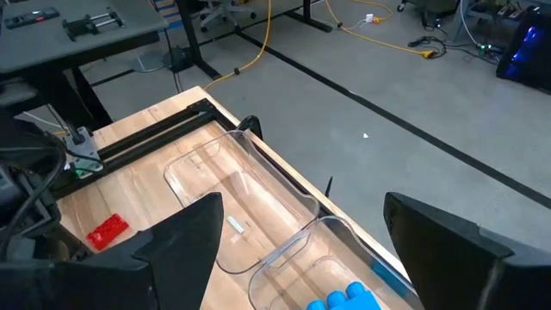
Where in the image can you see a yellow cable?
(265,41)

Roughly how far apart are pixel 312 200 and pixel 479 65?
2.810m

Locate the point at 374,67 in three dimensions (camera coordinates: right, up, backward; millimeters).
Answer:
(863, 815, -2583)

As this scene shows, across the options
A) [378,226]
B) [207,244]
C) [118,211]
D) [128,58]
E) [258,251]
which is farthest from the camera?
[128,58]

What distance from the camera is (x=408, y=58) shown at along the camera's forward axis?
8.790ft

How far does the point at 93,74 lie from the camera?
2.703 m

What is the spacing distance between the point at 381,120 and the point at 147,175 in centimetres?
179.7

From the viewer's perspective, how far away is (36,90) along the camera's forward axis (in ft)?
2.615

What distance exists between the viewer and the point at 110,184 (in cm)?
61.4

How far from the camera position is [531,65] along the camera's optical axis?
2.265 m

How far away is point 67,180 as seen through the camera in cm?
59.9

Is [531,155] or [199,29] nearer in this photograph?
[531,155]

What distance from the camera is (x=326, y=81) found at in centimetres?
245.0

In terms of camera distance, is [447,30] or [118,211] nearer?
[118,211]

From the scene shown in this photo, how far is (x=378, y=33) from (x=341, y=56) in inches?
26.79

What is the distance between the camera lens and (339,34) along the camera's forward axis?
10.108 feet

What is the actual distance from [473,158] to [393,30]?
6.328ft

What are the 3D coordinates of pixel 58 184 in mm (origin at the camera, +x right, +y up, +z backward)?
(-473, -61, -590)
